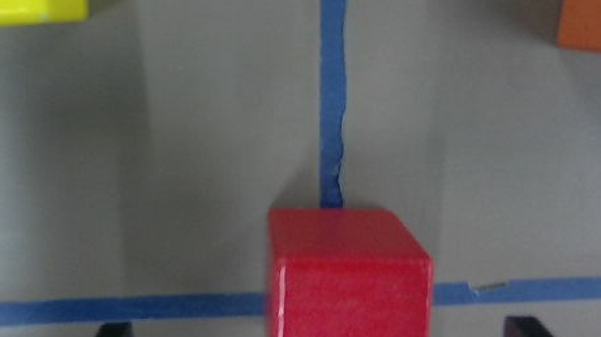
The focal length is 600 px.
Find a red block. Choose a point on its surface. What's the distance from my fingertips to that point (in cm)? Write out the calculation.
Where the fingertips would meet: at (313, 333), depth ~ 16.0 cm
Red block: at (351, 273), depth ~ 18.3 cm
Forward = object depth - fingertip depth = 18.3 - 16.0 = 2.3 cm
Right of the fingertips ~ 1.3 cm
Down from the fingertips ~ -1.0 cm
Total distance = sqrt(forward**2 + right**2 + down**2) = sqrt(2.3**2 + 1.3**2 + (-1.0)**2) = 2.8 cm
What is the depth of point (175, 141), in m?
0.220
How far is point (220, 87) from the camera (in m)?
0.218
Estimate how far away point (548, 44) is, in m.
0.222
